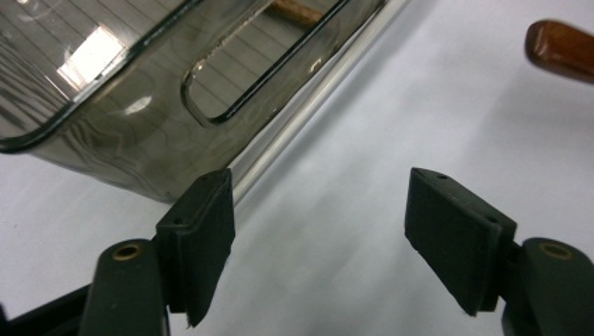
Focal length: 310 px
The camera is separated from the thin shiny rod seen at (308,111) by 14.1 cm.
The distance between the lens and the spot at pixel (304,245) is 12.6 cm.
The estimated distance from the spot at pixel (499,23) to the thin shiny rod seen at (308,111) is 10.4 cm.
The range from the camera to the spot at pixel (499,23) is 14.7 cm.
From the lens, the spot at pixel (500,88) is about 13.8 cm away.
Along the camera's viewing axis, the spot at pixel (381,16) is 15.3 cm out.
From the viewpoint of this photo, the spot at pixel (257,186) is 13.4 cm away.
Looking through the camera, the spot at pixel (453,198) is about 7.5 cm away.
